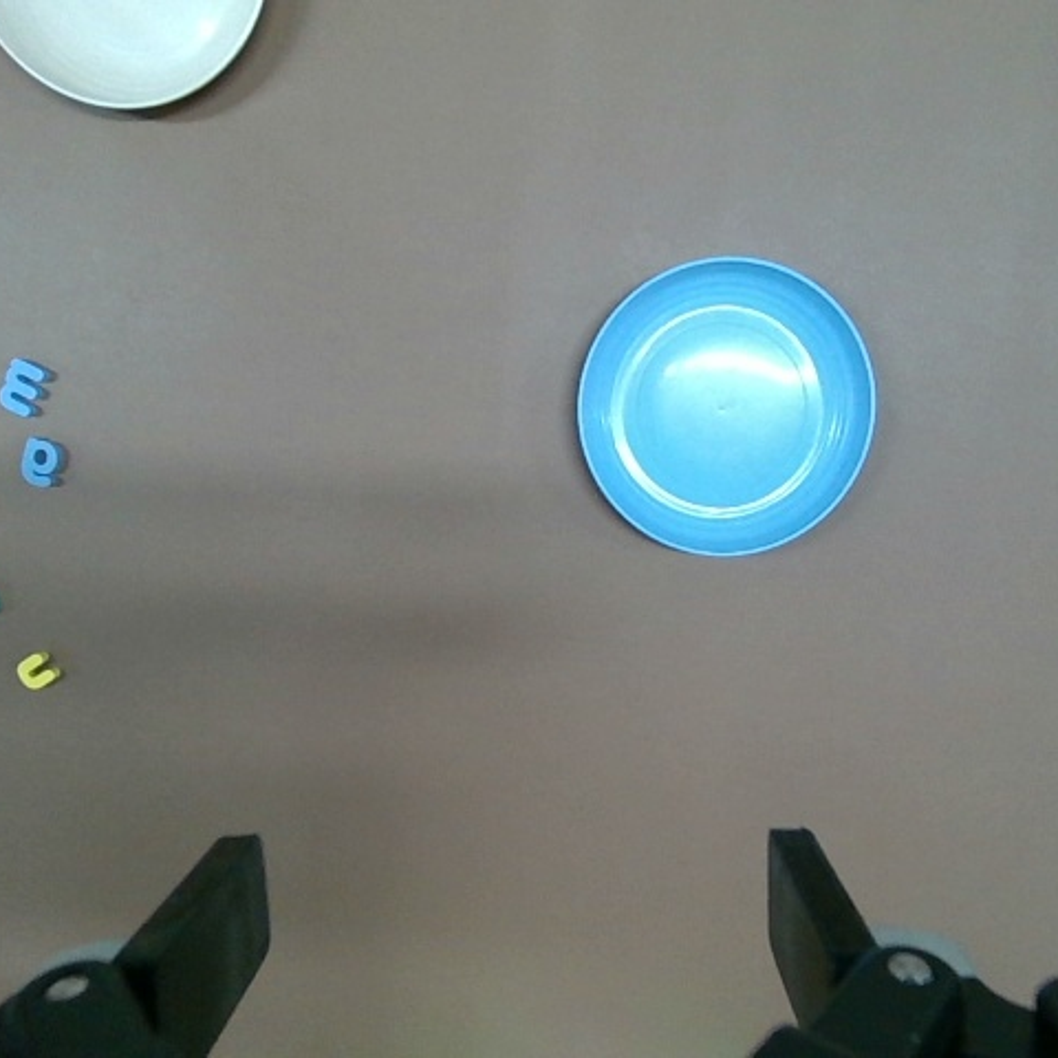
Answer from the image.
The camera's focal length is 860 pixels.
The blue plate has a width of 19.5 cm.
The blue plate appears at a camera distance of 58.2 cm.
